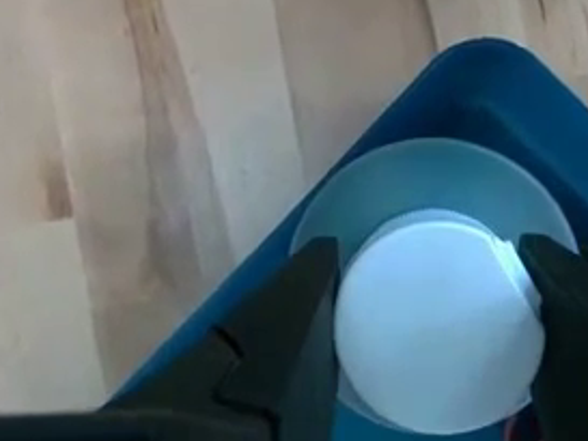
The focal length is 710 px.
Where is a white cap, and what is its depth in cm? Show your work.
Position in the image: (438, 328)
Edge pixels: (439, 211), (439, 433)
Span in pixels = 433 - 211 = 222 px
Actual span ≈ 2.8 cm
Depth = focal length × actual span / span in pixels = 710 × 2.8 / 222 = 9.0 cm
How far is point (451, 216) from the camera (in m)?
0.095
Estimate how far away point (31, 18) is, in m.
0.262
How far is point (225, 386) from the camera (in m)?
0.063
